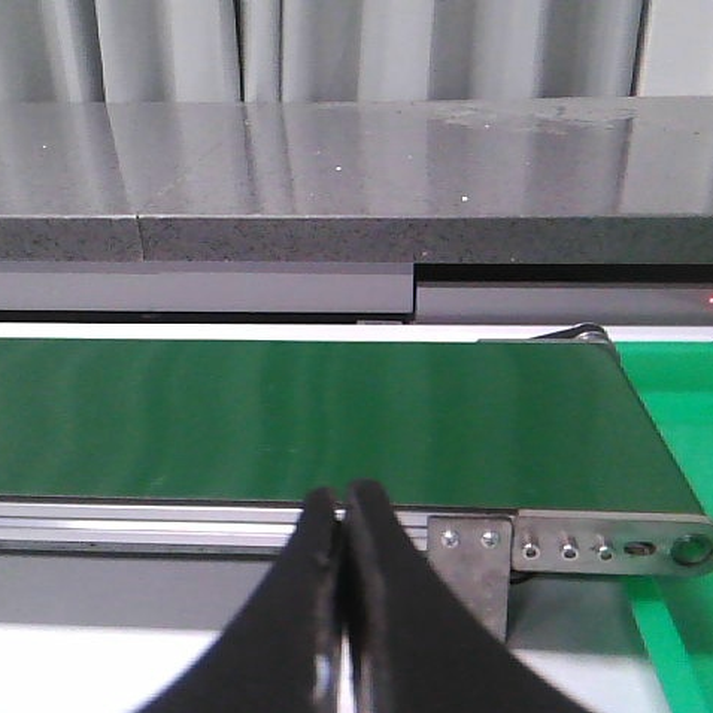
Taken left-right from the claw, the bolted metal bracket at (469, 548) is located 49 millimeters right.
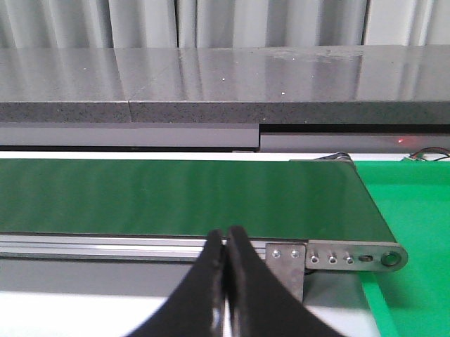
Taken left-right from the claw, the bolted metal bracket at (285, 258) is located 49 millimeters right.
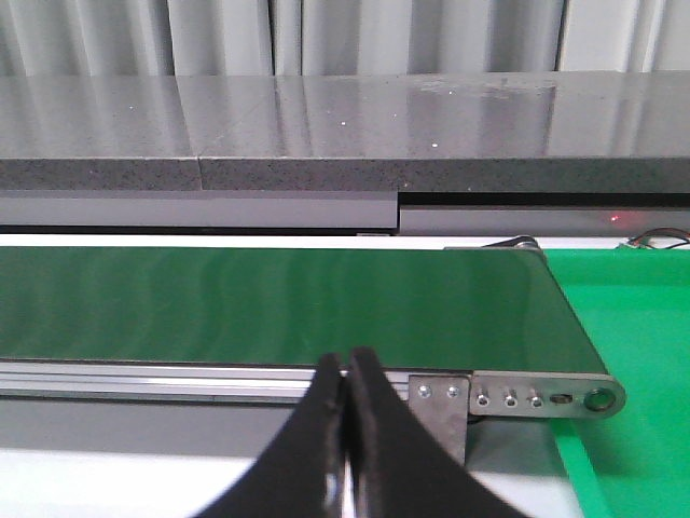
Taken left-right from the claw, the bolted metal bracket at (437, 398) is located 49 millimeters right.
